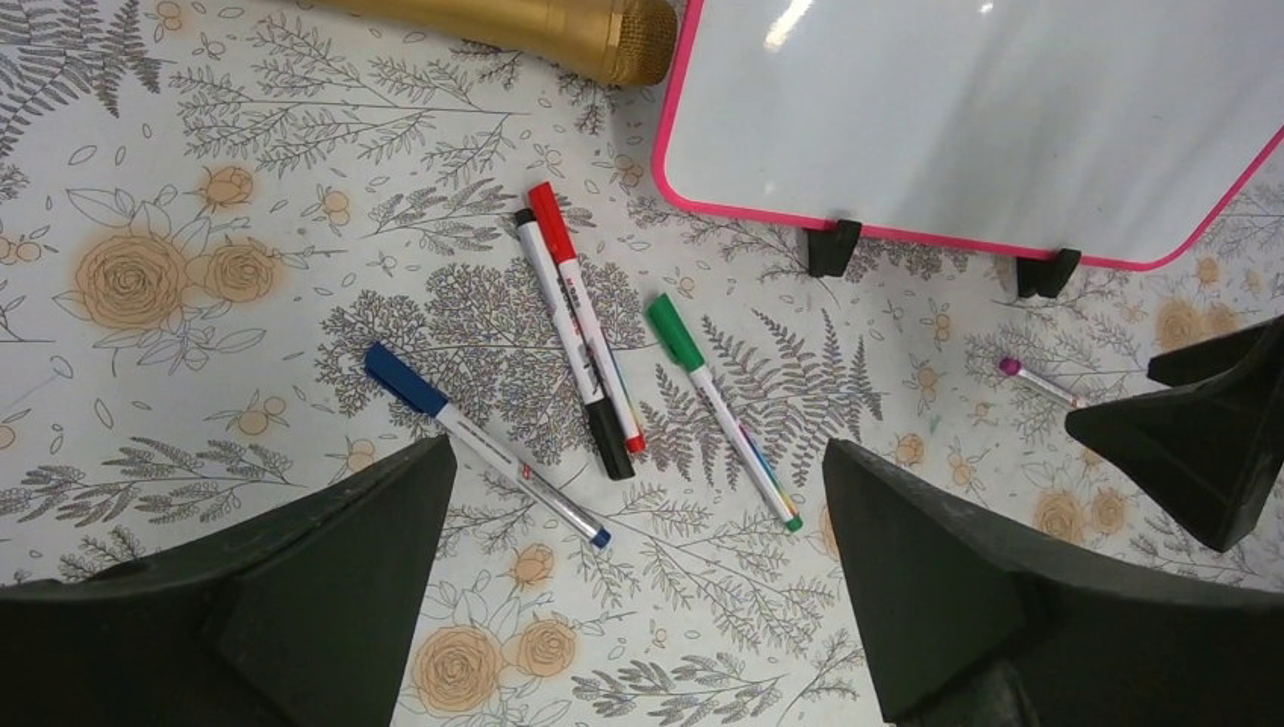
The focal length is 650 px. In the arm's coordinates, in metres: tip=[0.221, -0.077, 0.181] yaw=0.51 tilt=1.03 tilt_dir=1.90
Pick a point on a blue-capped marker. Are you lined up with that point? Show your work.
Blue-capped marker: pixel (389, 371)
Going straight down, the gripper lands at: (540, 453)
Offset right in the picture ≈ -0.069 m
Offset up in the picture ≈ 0.036 m
Picture right, in the arm's axes = (cos(yaw), sin(yaw)) = (cos(0.51), sin(0.51)) = (0.873, 0.488)
Picture up, in the arm's axes = (-sin(yaw), cos(yaw)) = (-0.488, 0.873)
Move = offset right · picture right + offset up · picture up = -0.069 · (0.873, 0.488) + 0.036 · (-0.488, 0.873) = (-0.078, -0.002) m
Target = tip + move = (0.221, -0.077) + (-0.078, -0.002) = (0.143, -0.079) m
Length of the move = √((-0.078)² + (-0.002)²) = 0.078 m
Lined up (within 0.02 m)? 0.078 ≥ 0.02, so no
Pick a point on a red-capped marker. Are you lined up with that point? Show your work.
Red-capped marker: pixel (541, 196)
Going straight down, the gripper lands at: (540, 453)
Offset right in the picture ≈ -0.003 m
Offset up in the picture ≈ 0.124 m
Picture right, in the arm's axes = (cos(yaw), sin(yaw)) = (cos(0.51), sin(0.51)) = (0.873, 0.488)
Picture up, in the arm's axes = (-sin(yaw), cos(yaw)) = (-0.488, 0.873)
Move = offset right · picture right + offset up · picture up = -0.003 · (0.873, 0.488) + 0.124 · (-0.488, 0.873) = (-0.063, 0.107) m
Target = tip + move = (0.221, -0.077) + (-0.063, 0.107) = (0.158, 0.030) m
Length of the move = √((-0.063)² + 0.107²) = 0.124 m
Lined up (within 0.02 m)? 0.124 ≥ 0.02, so no
